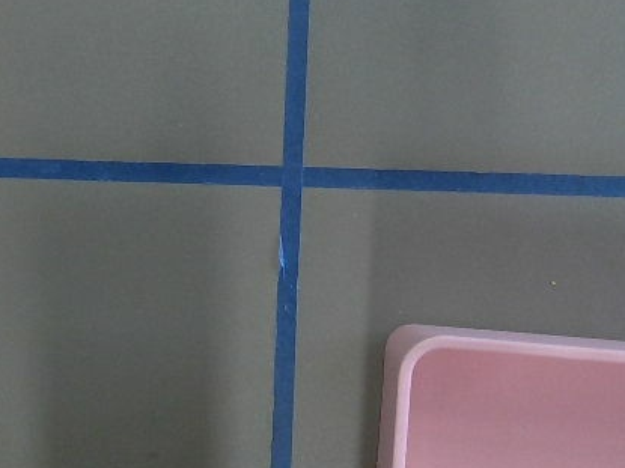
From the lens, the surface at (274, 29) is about 343 mm away.
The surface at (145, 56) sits 341 mm from the camera.
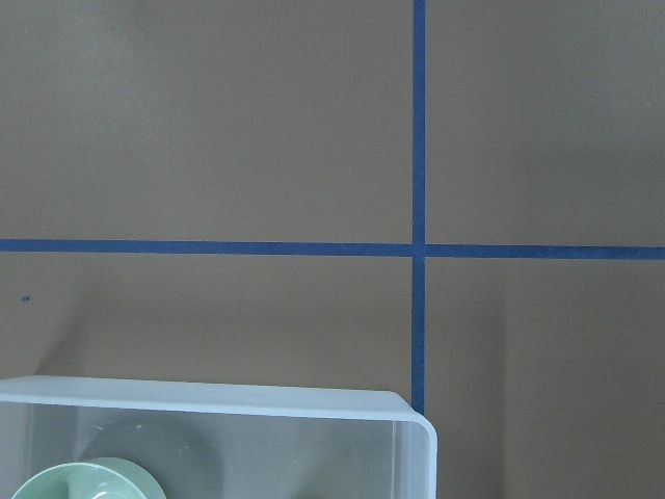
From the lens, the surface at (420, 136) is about 387 mm away.
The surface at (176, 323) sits 388 mm from the camera.
